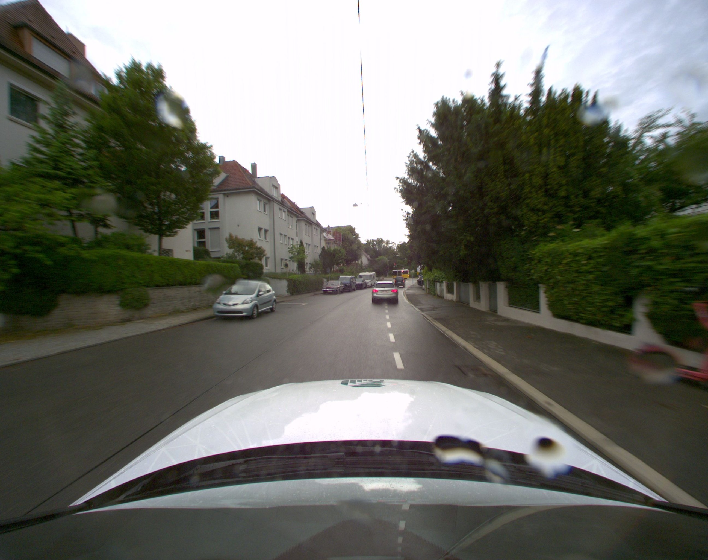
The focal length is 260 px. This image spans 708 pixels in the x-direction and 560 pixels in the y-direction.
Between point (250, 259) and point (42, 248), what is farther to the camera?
point (250, 259)

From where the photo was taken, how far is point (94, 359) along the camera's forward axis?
522 cm

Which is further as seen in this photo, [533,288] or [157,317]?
[157,317]

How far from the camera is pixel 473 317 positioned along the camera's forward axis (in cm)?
961

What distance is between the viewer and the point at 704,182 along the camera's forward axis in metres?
7.04

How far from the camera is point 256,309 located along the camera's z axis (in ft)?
36.3

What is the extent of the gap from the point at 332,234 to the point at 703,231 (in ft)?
200

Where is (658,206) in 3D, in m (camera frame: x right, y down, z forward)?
(7.72, -1.83, 6.82)

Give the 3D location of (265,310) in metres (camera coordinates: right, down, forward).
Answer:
(-4.27, 1.43, 12.09)

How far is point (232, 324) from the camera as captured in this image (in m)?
9.65

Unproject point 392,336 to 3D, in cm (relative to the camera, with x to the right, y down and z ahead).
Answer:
(93, 157, 730)

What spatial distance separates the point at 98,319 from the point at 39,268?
7.22 feet

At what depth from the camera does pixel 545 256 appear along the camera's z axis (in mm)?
6848

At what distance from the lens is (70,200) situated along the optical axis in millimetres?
8192

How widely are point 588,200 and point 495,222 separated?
2207mm

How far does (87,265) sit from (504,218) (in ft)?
44.7

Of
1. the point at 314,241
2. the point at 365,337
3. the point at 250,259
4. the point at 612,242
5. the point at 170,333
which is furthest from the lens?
the point at 314,241

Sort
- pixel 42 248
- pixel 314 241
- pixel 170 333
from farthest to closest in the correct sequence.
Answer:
1. pixel 314 241
2. pixel 42 248
3. pixel 170 333

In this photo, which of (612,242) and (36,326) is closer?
(612,242)

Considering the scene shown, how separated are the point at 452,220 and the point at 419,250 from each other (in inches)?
141

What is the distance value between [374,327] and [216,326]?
213 inches

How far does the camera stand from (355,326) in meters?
8.79

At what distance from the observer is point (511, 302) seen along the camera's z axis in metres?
9.28
